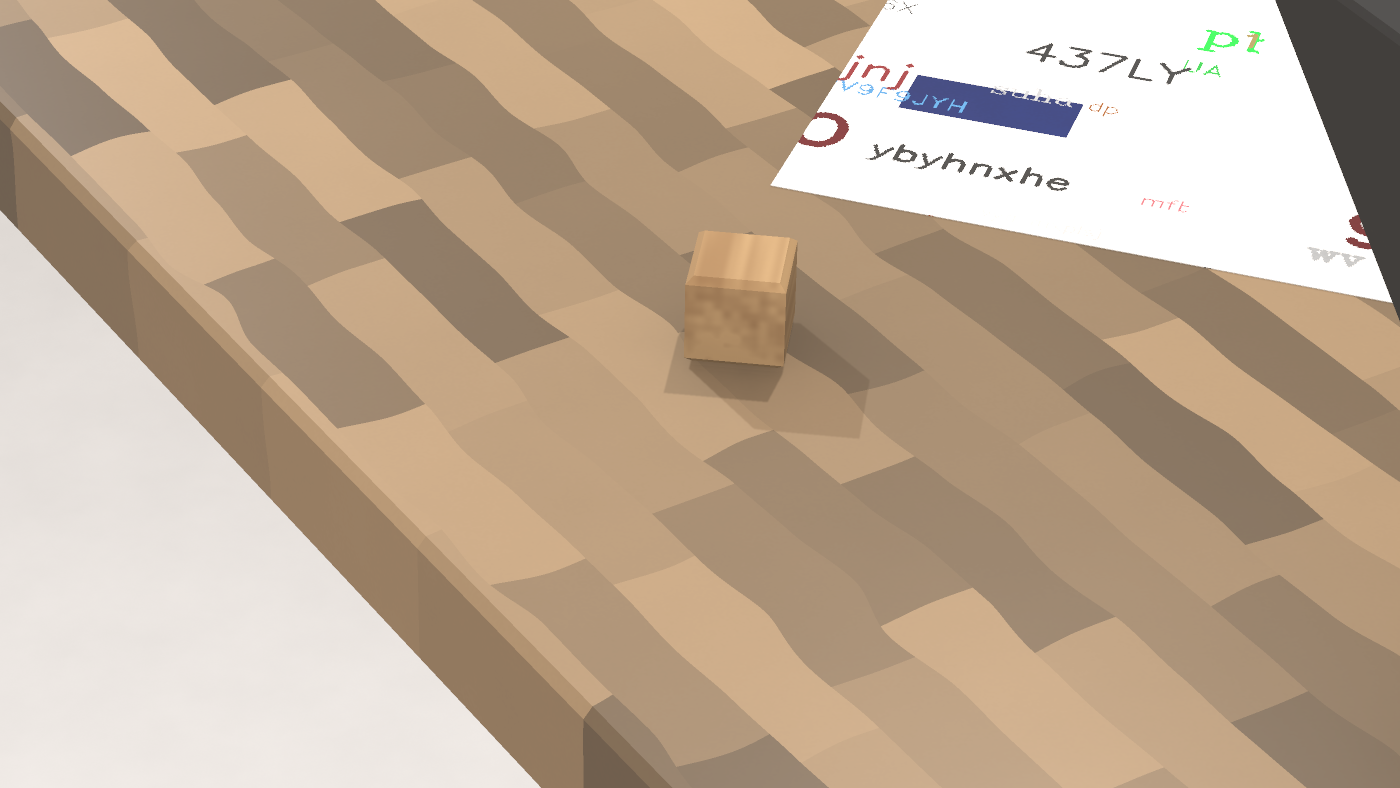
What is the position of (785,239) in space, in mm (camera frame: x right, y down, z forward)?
(17, -31, 778)

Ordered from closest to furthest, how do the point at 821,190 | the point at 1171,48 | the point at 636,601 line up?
the point at 636,601, the point at 821,190, the point at 1171,48

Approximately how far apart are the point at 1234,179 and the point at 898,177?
0.072 m

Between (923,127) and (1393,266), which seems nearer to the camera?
(1393,266)

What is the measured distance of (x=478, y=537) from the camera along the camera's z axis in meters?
0.727

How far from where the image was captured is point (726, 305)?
76.8cm

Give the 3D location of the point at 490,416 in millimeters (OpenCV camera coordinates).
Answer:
(-41, 4, 760)

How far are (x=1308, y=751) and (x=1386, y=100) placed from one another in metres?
0.166

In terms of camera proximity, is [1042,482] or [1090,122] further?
[1090,122]

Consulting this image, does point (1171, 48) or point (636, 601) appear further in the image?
point (1171, 48)

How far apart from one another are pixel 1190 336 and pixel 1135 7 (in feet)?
0.457

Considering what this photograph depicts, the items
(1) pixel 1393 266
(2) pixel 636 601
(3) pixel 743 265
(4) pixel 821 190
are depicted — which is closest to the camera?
(1) pixel 1393 266

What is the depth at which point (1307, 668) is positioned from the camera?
698 mm

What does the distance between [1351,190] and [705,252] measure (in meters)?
0.207

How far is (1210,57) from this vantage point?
2.901 ft

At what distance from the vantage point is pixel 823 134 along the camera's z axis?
2.797 ft

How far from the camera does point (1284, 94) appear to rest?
871 millimetres

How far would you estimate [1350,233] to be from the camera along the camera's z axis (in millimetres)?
822

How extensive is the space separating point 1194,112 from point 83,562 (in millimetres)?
1400

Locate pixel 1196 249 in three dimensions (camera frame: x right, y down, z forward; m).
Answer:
(0.104, -0.030, 0.816)

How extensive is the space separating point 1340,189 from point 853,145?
10.5 centimetres

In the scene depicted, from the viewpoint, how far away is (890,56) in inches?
34.73

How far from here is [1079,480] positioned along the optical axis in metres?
0.746
